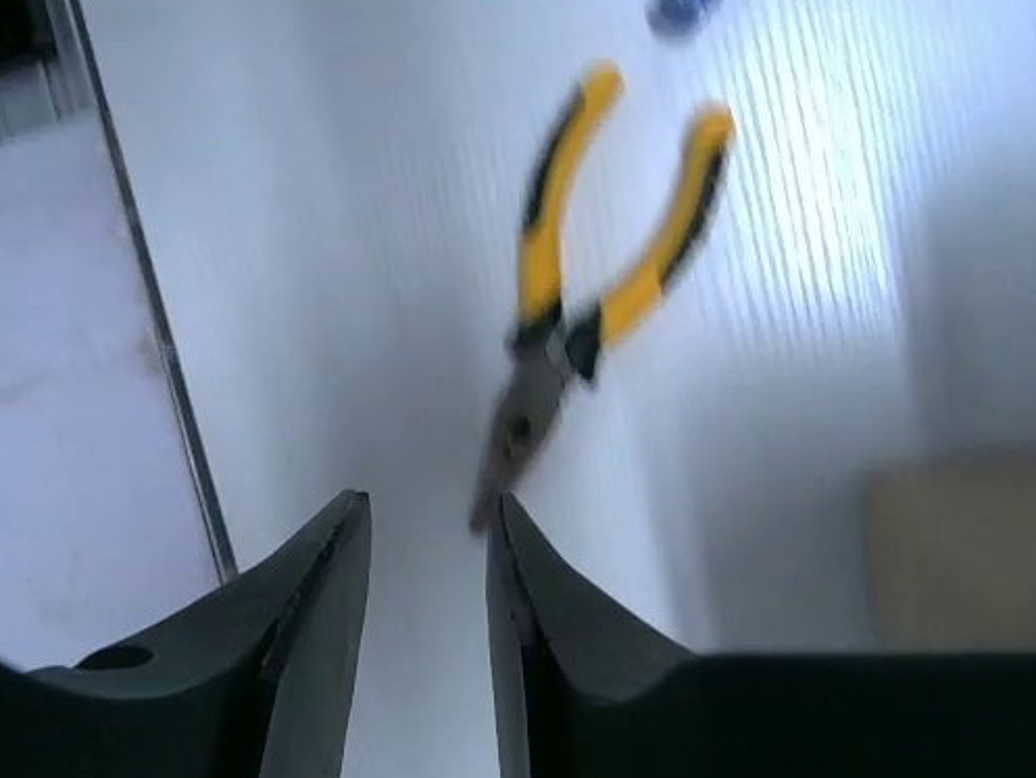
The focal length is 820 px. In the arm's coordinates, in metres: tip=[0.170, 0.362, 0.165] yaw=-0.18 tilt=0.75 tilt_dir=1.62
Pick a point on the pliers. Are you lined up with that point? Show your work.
Pliers: pixel (555, 353)
Going straight down, the gripper lands at: (528, 402)
Error right in the image: about 0.009 m
Error up in the image: about 0.018 m
Image right, in the arm's axes = (cos(yaw), sin(yaw)) = (cos(-0.18), sin(-0.18)) = (0.984, -0.179)
Image up, in the arm's axes = (-sin(yaw), cos(yaw)) = (0.179, 0.984)
Move = error right * image right + error up * image up = 0.009 * (0.984, -0.179) + 0.018 * (0.179, 0.984) = (0.012, 0.016) m
New position = tip + move = (0.170, 0.362) + (0.012, 0.016) = (0.182, 0.378) m
Distance to move = sqrt(0.012^2 + 0.016^2) = 0.02000 m
Lined up (within 0.02 m)? 0.02000 >= 0.02, so no
